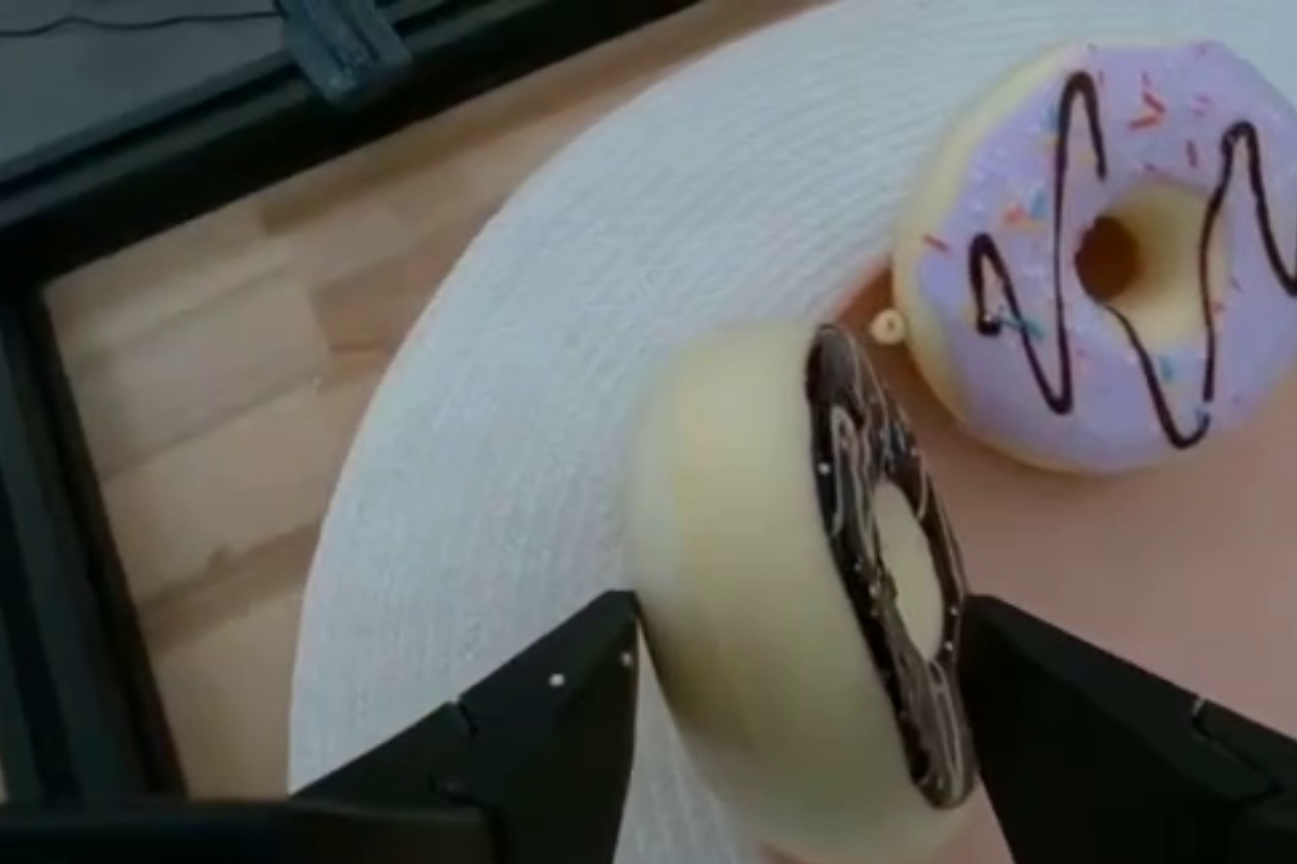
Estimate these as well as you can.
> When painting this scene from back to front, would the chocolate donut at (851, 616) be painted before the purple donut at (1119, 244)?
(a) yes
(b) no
b
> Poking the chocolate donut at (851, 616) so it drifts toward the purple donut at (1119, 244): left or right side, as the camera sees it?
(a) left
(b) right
a
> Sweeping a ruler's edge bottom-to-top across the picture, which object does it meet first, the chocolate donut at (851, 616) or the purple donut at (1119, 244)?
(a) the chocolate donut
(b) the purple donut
a
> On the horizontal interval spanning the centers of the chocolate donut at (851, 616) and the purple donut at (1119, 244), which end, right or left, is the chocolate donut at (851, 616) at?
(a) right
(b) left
b
